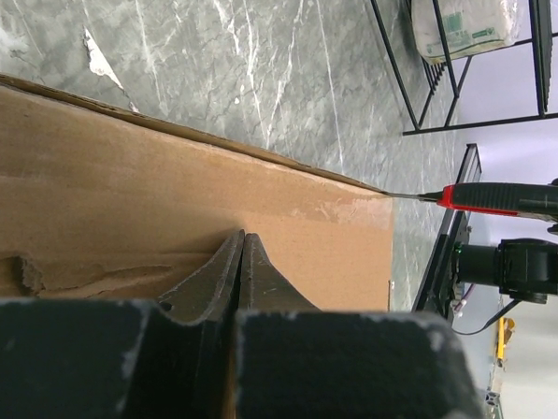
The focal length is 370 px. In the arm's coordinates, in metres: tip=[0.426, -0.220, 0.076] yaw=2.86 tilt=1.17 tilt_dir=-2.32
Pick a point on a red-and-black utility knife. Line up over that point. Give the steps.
Red-and-black utility knife: pixel (494, 198)
Spot straight below the gripper: (208, 238)
Error right in the image: about 0.144 m
Error up in the image: about 0.023 m
Image right, in the arm's axes = (cos(yaw), sin(yaw)) = (cos(2.86), sin(2.86)) = (-0.961, 0.278)
Image up, in the arm's axes = (-sin(yaw), cos(yaw)) = (-0.278, -0.961)
Move = error right * image right + error up * image up = 0.144 * (-0.961, 0.278) + 0.023 * (-0.278, -0.961) = (-0.145, 0.018) m
New position = tip + move = (0.426, -0.220) + (-0.145, 0.018) = (0.281, -0.202) m
Length of the move = sqrt((-0.145)^2 + 0.018^2) = 0.146 m
Lined up already (within 0.02 m)? 0.146 >= 0.02, so no
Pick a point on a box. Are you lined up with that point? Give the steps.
Box: pixel (92, 199)
Spot straight below the gripper: (208, 238)
Error right in the image: about -0.050 m
Error up in the image: about 0.015 m
Image right, in the arm's axes = (cos(yaw), sin(yaw)) = (cos(2.86), sin(2.86)) = (-0.961, 0.278)
Image up, in the arm's axes = (-sin(yaw), cos(yaw)) = (-0.278, -0.961)
Move = error right * image right + error up * image up = -0.050 * (-0.961, 0.278) + 0.015 * (-0.278, -0.961) = (0.044, -0.028) m
New position = tip + move = (0.426, -0.220) + (0.044, -0.028) = (0.470, -0.248) m
Length of the move = sqrt(0.044^2 + (-0.028)^2) = 0.052 m
Lined up (within 0.02 m)? 0.052 >= 0.02, so no
